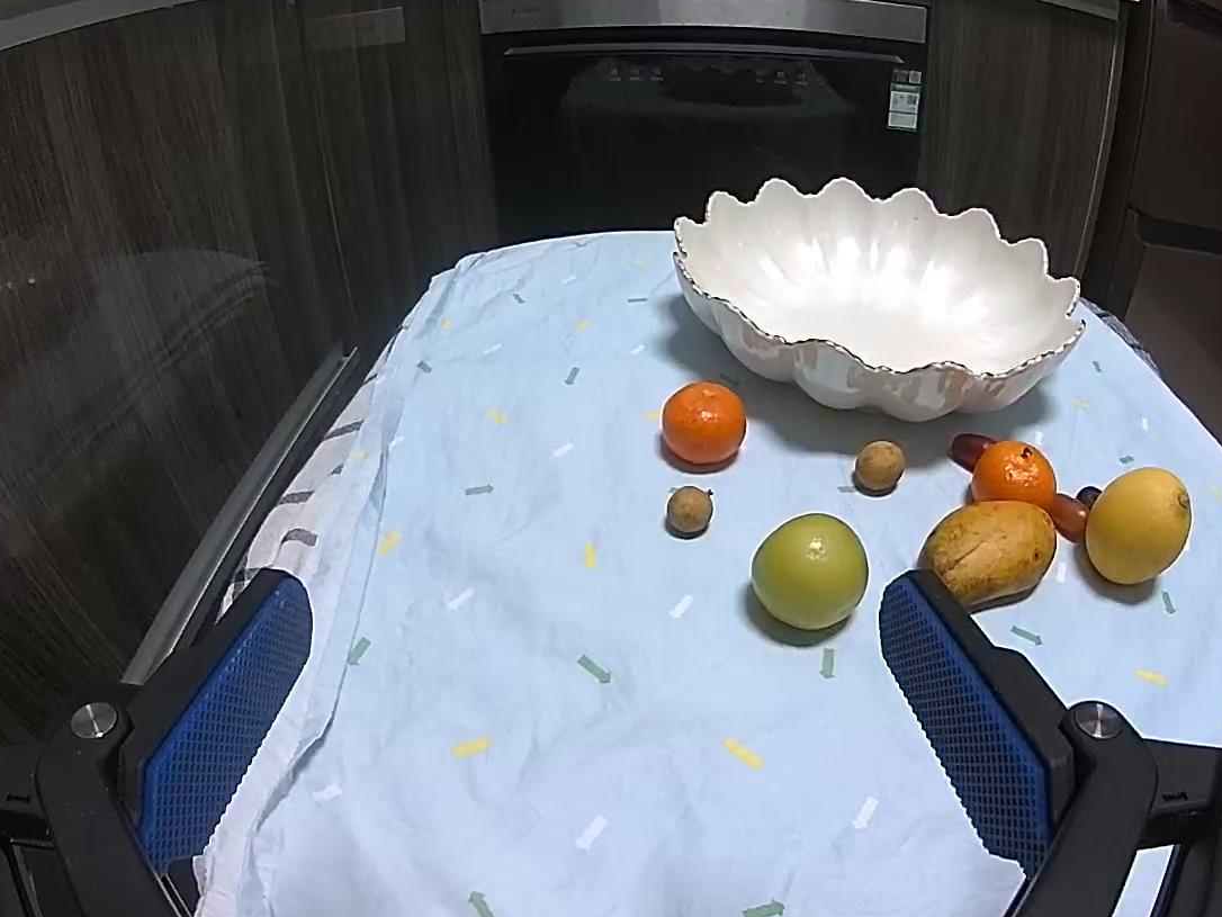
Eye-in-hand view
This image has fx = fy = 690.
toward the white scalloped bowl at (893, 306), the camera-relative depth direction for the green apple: farther
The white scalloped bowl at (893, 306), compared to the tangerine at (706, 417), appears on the right side in the image.
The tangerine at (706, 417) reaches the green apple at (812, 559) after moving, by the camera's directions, 1 inch to the right, 2 inches down and 4 inches back.
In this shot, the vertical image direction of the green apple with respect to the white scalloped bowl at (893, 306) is down.
